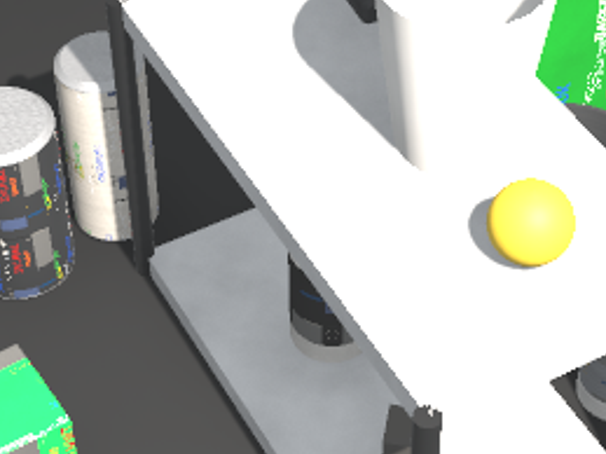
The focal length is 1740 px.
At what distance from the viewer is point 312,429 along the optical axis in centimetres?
97.5

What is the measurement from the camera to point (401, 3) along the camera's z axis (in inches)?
31.96

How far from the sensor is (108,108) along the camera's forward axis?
1.007 metres

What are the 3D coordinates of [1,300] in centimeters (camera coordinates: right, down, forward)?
(-18.4, 4.5, 106.1)

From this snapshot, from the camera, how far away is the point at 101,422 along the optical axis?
39.31 inches

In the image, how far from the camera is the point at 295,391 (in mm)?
993

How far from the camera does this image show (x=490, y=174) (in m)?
0.827

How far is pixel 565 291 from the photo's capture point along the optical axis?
777mm

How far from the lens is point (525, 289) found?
778 mm

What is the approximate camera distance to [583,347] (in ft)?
2.489
